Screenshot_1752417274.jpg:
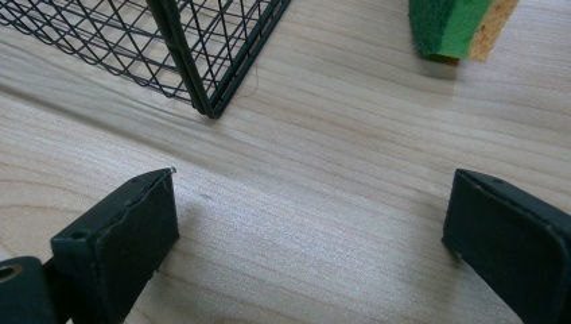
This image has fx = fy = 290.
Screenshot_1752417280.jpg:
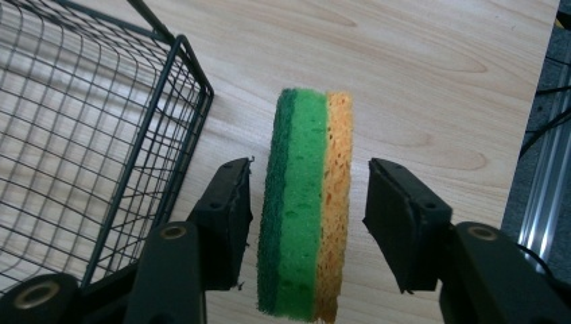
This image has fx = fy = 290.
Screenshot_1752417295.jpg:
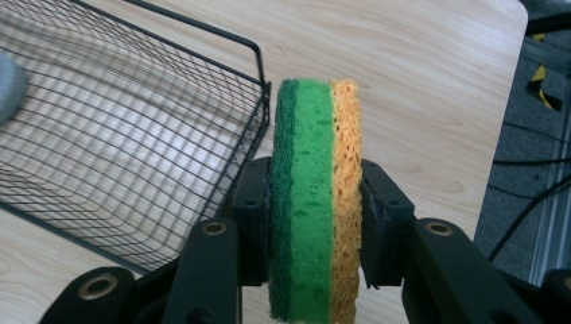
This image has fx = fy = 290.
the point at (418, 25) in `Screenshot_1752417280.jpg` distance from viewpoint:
20.4 cm
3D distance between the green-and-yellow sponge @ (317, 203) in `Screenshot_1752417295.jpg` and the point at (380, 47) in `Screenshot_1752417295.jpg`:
27.9 cm
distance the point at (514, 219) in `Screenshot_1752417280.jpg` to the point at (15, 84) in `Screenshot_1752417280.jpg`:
100.3 cm
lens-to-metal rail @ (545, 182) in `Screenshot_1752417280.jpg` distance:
78.2 cm
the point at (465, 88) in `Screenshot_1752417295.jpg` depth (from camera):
29.9 cm
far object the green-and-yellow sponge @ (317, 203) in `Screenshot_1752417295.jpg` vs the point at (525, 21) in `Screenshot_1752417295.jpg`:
the point at (525, 21) in `Screenshot_1752417295.jpg`
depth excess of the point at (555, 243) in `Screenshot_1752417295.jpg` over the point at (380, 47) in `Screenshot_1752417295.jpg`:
50.8 cm
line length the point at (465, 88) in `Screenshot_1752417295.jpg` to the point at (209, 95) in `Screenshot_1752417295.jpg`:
26.0 cm
